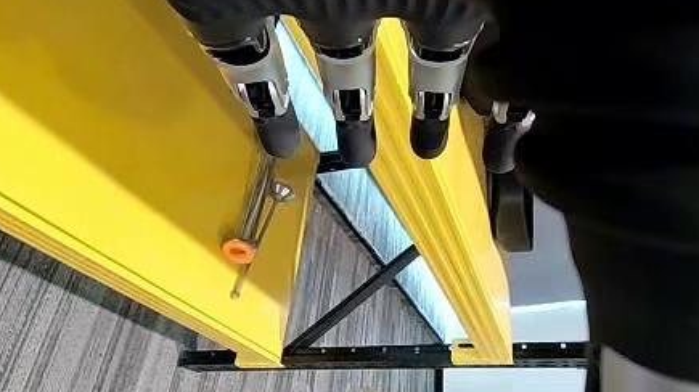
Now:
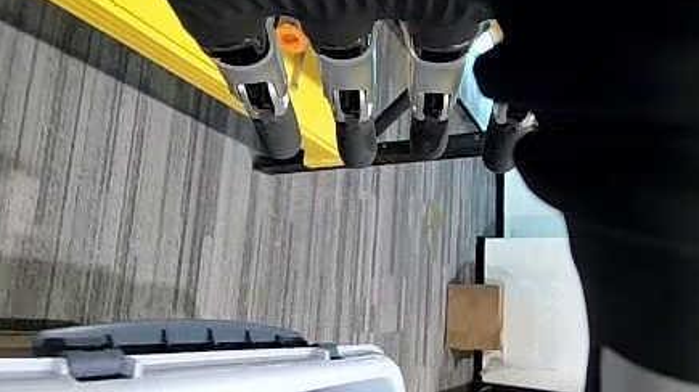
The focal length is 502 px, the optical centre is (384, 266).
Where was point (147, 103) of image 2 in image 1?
[71, 302]
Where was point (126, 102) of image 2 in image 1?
[47, 301]
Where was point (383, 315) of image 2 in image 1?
out of view
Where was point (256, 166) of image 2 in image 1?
[182, 362]
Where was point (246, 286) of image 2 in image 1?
out of view
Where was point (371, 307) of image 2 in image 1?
out of view
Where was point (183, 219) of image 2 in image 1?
out of view
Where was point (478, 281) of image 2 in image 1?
out of view
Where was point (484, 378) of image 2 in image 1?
out of view
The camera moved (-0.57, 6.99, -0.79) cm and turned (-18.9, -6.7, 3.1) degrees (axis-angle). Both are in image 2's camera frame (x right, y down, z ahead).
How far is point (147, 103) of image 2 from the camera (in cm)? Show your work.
Same point in image 1: (71, 302)
Lens distortion: small
With the camera's turn undone = (71, 302) rotated by (18.9, 6.7, -3.1) degrees = (139, 151)
Disparity in y = 151 - 103 = 48 px
Pixels from centre = 151 - 266 = -115 px
Depth = (focal length * move down - pixels from centre * move ahead) / disparity = (502 * 6.99 - (-115) * (-0.79)) / 48 = (3508.98 - 90.85) / 48 = 3418.13 / 48 = 71.2 cm
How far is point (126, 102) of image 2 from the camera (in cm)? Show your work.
Same point in image 1: (47, 301)
Lens distortion: small
With the camera's turn undone = (47, 301) rotated by (18.9, 6.7, -3.1) degrees = (117, 152)
Disparity in y = 152 - 102 = 50 px
Pixels from centre = 152 - 266 = -114 px
Depth = (focal length * move down - pixels from centre * move ahead) / disparity = (502 * 6.99 - (-114) * (-0.79)) / 50 = (3508.98 - 90.06) / 50 = 3418.92 / 50 = 68.4 cm
